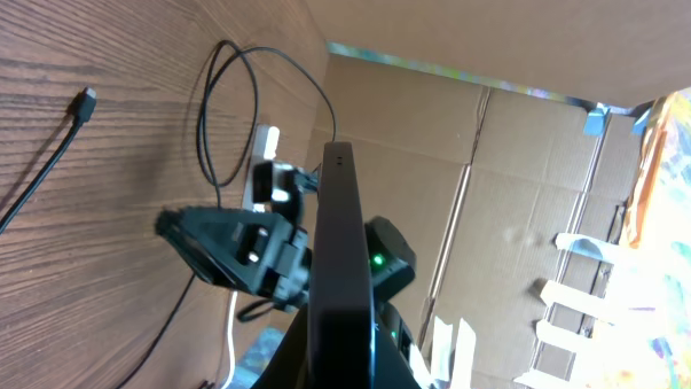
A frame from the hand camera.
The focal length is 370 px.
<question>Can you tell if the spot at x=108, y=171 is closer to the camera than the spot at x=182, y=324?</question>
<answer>Yes</answer>
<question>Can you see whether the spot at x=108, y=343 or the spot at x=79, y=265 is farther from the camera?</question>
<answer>The spot at x=108, y=343</answer>
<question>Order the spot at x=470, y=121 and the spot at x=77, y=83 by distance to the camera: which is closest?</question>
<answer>The spot at x=77, y=83</answer>
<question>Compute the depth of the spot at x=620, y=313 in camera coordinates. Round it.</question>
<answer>99 cm</answer>
